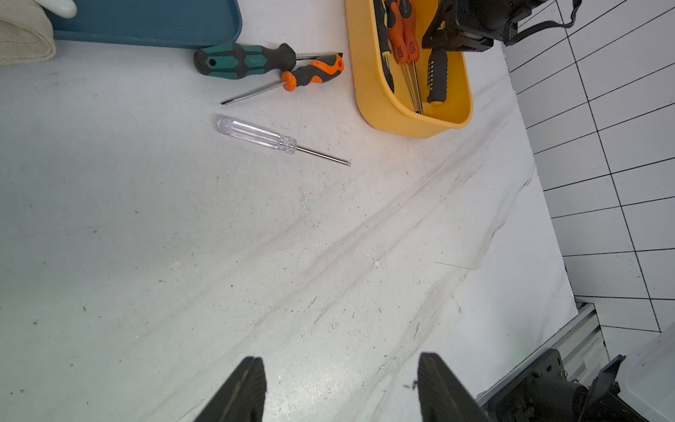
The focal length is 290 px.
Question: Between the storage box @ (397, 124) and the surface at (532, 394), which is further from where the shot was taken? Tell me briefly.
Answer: The farther one is the surface at (532, 394).

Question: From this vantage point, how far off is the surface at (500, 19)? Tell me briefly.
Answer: Around 28.8 cm.

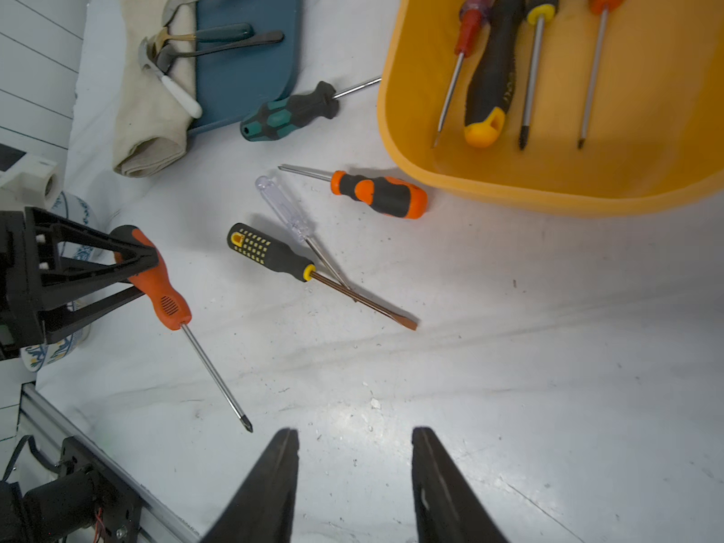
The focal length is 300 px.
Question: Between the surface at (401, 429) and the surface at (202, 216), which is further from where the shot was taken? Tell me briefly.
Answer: The farther one is the surface at (202, 216).

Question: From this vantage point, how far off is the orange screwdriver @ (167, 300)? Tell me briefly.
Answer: Around 23.6 cm.

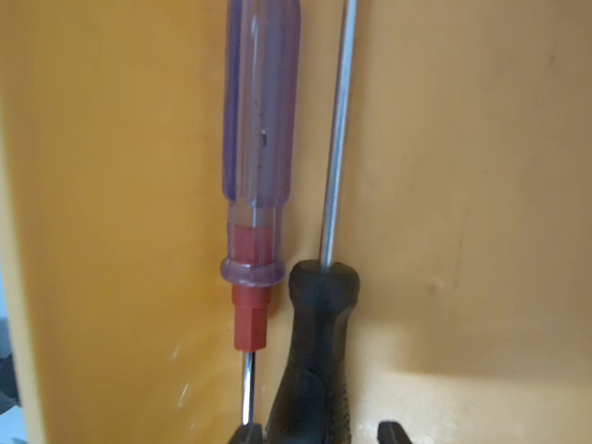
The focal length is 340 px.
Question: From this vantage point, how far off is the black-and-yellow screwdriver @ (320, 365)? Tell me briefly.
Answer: Around 9.5 cm.

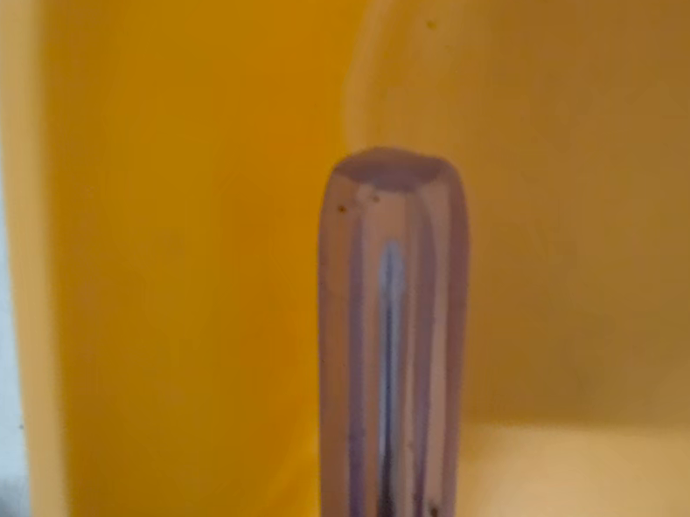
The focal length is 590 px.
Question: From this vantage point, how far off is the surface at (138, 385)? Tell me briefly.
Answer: Around 7.3 cm.

